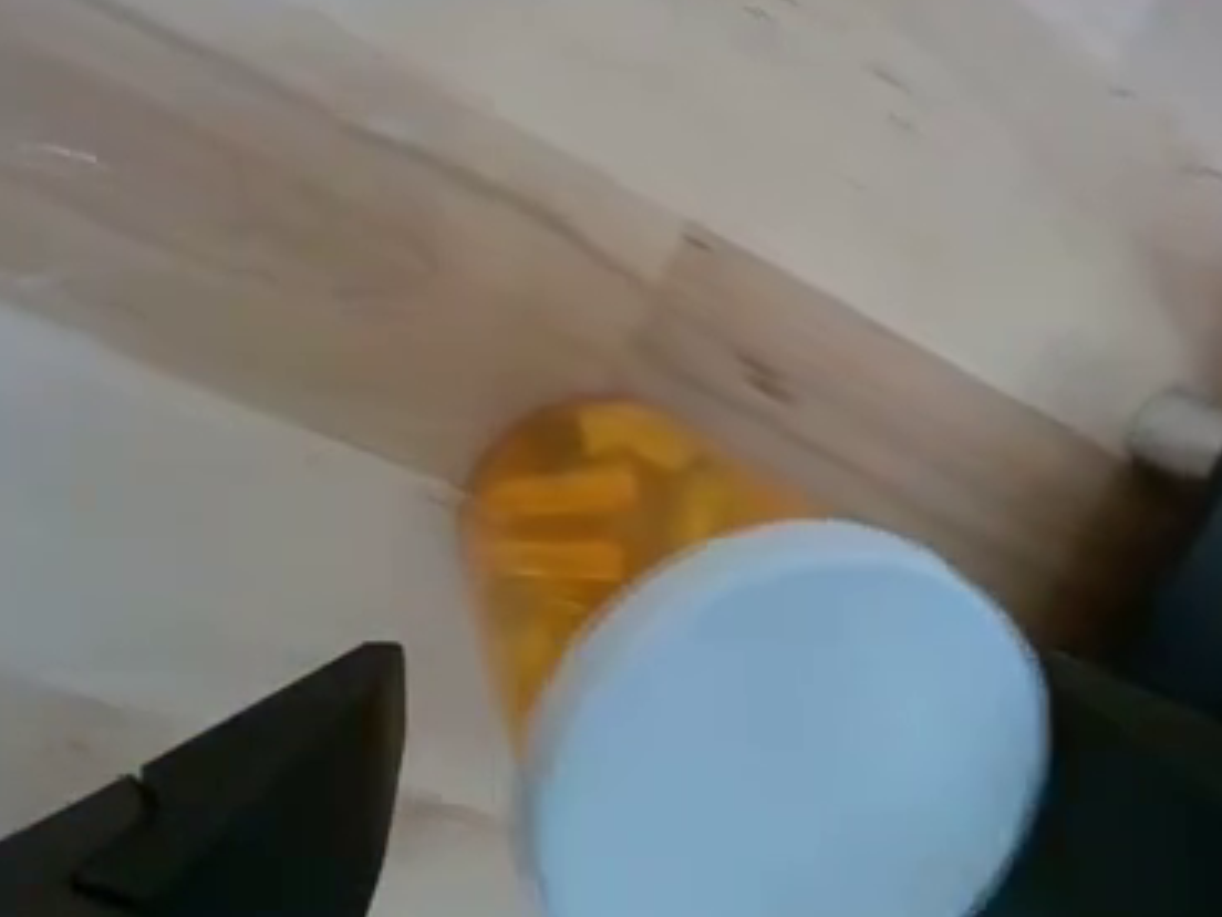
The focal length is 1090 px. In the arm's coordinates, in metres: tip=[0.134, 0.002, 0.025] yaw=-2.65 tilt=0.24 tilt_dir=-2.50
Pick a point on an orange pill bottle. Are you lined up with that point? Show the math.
Orange pill bottle: pixel (599, 516)
Spot straight below the gripper: (706, 689)
Error right in the picture ≈ -0.006 m
Error up in the picture ≈ 0.011 m
Picture right, in the arm's axes = (cos(yaw), sin(yaw)) = (cos(-2.65), sin(-2.65)) = (-0.882, -0.472)
Picture up, in the arm's axes = (-sin(yaw), cos(yaw)) = (0.472, -0.882)
Move = error right × picture right + error up × picture up = -0.006 × (-0.882, -0.472) + 0.011 × (0.472, -0.882) = (0.010, -0.007) m
Target = tip + move = (0.134, 0.002) + (0.010, -0.007) = (0.144, -0.005) m
Length of the move = √(0.010² + (-0.007)²) = 0.012 m
Lined up (within 0.02 m)? 0.012 < 0.02, so yes
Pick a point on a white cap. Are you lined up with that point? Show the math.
White cap: pixel (785, 769)
Spot straight below the gripper: (706, 689)
Error right in the picture ≈ -0.001 m
Error up in the picture ≈ 0.004 m
Picture right, in the arm's axes = (cos(yaw), sin(yaw)) = (cos(-2.65), sin(-2.65)) = (-0.882, -0.472)
Picture up, in the arm's axes = (-sin(yaw), cos(yaw)) = (0.472, -0.882)
Move = error right × picture right + error up × picture up = -0.001 × (-0.882, -0.472) + 0.004 × (0.472, -0.882) = (0.003, -0.003) m
Target = tip + move = (0.134, 0.002) + (0.003, -0.003) = (0.137, -0.001) m
Length of the move = √(0.003² + (-0.003)²) = 0.004 m
Lined up (within 0.02 m)? 0.004 < 0.02, so yes
